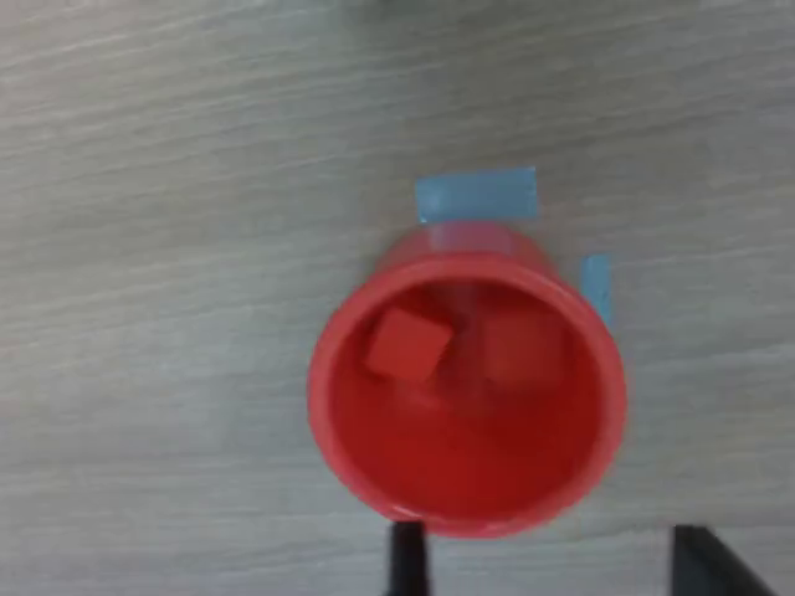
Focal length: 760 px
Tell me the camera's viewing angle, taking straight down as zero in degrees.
21°
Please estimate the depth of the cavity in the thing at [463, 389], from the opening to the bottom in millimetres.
69 mm
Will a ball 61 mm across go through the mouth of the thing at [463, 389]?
yes
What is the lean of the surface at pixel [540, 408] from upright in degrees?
5°
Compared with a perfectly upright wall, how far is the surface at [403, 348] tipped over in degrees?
90°
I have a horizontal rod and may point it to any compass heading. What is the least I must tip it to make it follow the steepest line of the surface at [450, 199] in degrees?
0°
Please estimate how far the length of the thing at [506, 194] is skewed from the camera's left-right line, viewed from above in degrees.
4°
